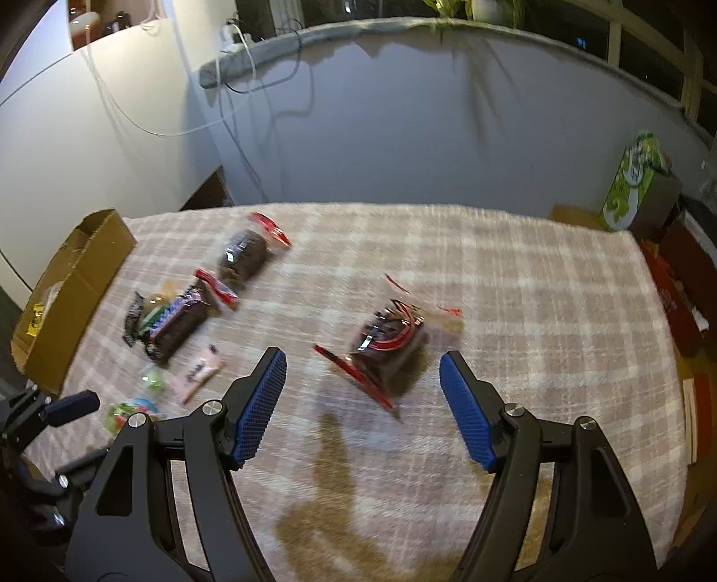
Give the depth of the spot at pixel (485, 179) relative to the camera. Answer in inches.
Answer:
23.9 inches
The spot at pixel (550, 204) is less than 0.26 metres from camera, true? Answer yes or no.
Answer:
no
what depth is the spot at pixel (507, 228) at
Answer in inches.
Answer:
8.7 inches
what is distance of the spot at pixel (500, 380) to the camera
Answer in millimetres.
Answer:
144 millimetres
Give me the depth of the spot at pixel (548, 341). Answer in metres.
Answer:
0.152 metres
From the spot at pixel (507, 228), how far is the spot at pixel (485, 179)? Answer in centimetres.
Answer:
47.6 centimetres
